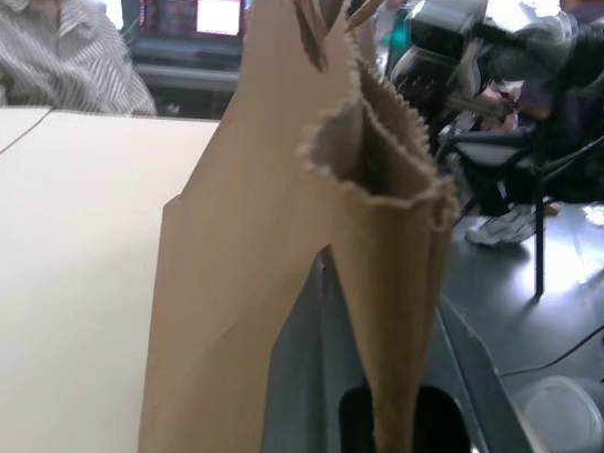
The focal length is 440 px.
I want to know how far point (445, 104) is from the camera.
A. 253.4 centimetres
B. 69.9 centimetres
C. 36.7 centimetres
D. 133.1 centimetres
C
Camera distance of point (459, 330)?
A. 7.1 centimetres
B. 4.7 centimetres
A
Depth of point (7, 51) from the viewer?
A. 83.5 centimetres
B. 45.0 centimetres
C. 13.1 centimetres
D. 24.2 centimetres
A
Point (378, 84) or point (422, 26), farther from camera?
A. point (422, 26)
B. point (378, 84)
A
Identify whichever of point (10, 77) and point (572, 445) lies farther from the camera.
A. point (572, 445)
B. point (10, 77)
B
Give the 3D distance separating point (378, 84) and point (10, 77).
A. 45.2 centimetres
B. 99.2 centimetres
B
